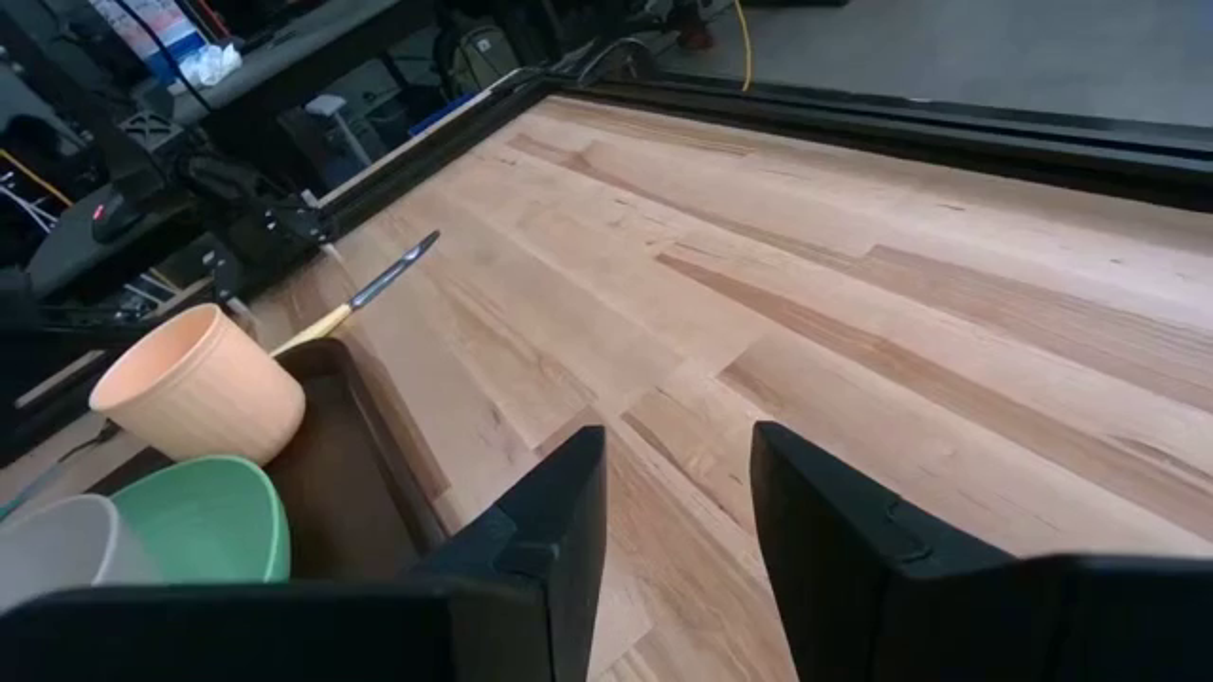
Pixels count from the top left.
Along the camera's depth axis, is the tray at (361,514) closer or farther than the cream handle? closer
To get the tray at (361,514) onto the cup, is the required image direction down or up? up
To get the dark blade over to the tray at (361,514), would it have to move closer to the camera or farther from the camera? closer
